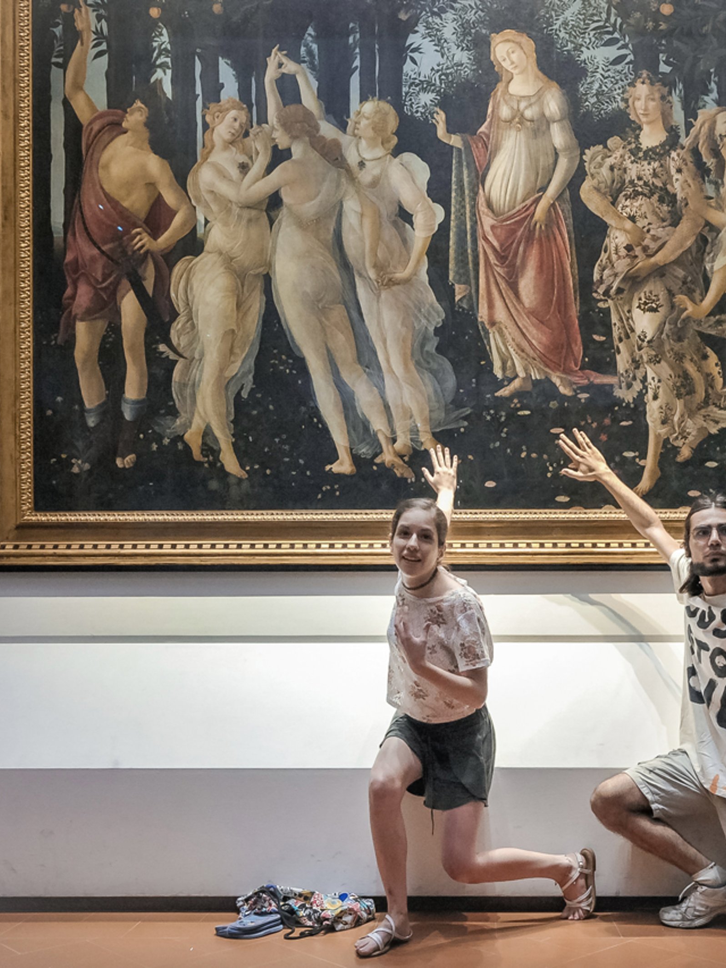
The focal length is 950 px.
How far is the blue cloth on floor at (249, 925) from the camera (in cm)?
337.5
